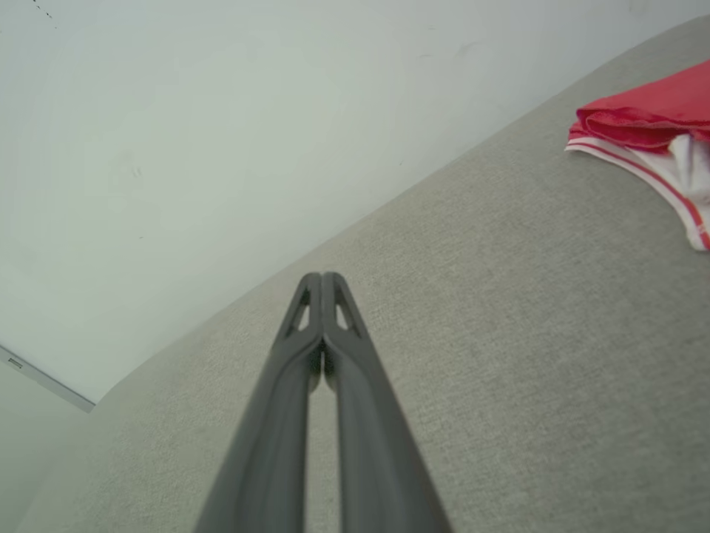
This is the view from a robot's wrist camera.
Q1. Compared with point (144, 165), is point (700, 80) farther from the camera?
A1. no

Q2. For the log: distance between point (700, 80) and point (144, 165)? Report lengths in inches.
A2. The Euclidean distance from point (700, 80) to point (144, 165) measures 28.1 in.

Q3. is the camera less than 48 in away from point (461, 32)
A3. yes

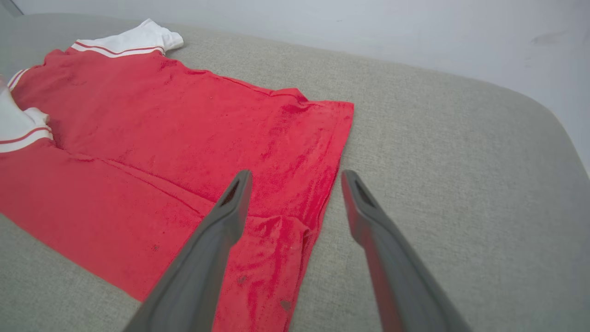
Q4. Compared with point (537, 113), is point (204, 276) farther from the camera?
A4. no

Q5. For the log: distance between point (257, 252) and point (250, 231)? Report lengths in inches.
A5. The Euclidean distance from point (257, 252) to point (250, 231) measures 0.7 in.

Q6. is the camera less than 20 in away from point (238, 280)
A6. yes

